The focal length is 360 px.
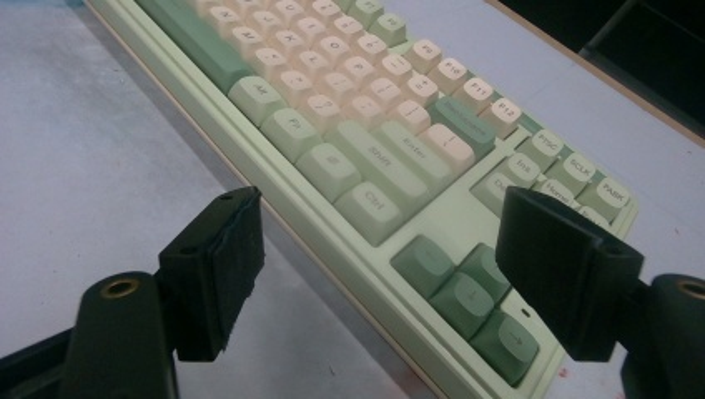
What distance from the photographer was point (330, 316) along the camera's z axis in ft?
0.446

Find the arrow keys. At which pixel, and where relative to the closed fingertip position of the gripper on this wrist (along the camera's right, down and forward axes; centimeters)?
[466, 291], offset (3.1, 2.5, 1.2)

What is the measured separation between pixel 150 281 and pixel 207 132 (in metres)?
0.107

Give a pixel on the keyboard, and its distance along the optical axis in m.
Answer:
[350,132], 0.155 m

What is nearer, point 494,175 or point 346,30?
point 494,175

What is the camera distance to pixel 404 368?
13.3 centimetres

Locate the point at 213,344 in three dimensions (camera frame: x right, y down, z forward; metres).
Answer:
(-0.026, 0.028, 0.069)

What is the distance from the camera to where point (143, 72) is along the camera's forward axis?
7.14 inches

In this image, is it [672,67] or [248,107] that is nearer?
[248,107]

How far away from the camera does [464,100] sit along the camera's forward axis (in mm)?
195

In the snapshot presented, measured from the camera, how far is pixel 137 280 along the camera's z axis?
0.219 ft

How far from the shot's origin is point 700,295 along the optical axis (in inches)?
2.44

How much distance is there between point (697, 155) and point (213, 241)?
427mm

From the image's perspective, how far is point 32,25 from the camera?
17.8 centimetres

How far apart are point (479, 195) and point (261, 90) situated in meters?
0.106

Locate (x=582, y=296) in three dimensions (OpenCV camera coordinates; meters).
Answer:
(0.046, 0.020, 0.072)

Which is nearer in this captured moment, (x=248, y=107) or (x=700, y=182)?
(x=248, y=107)

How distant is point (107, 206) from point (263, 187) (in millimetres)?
58

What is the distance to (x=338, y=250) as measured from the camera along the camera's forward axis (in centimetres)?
13.2
